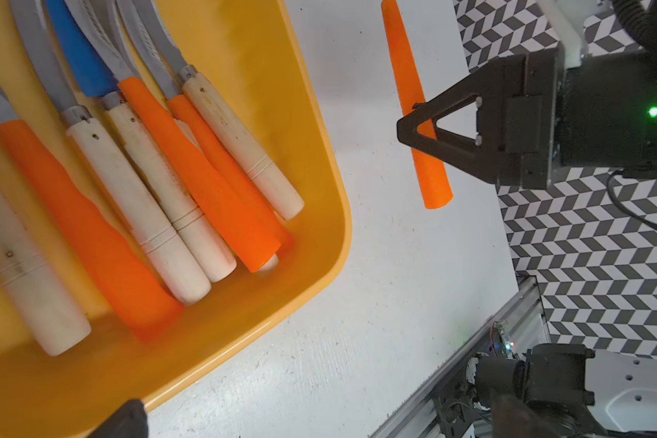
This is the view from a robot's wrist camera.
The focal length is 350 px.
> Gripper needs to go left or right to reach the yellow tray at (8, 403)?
Left.
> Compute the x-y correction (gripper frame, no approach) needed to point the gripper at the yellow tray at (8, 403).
14.3 centimeters to the left / 7.4 centimeters down.
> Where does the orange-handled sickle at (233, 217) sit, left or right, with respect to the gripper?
Left.
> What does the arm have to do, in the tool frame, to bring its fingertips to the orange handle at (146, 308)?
9.2 centimeters to the left / 6.6 centimeters down / 10.5 centimeters forward.
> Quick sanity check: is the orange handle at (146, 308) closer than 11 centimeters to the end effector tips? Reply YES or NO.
NO.
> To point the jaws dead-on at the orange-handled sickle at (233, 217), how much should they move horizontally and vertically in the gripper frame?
4.0 centimeters to the left / 2.8 centimeters down.
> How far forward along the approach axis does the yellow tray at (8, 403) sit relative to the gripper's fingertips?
5.1 centimeters.
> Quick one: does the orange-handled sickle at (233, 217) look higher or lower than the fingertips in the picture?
Higher.
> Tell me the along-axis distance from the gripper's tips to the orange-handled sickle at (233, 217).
14.6 centimeters.
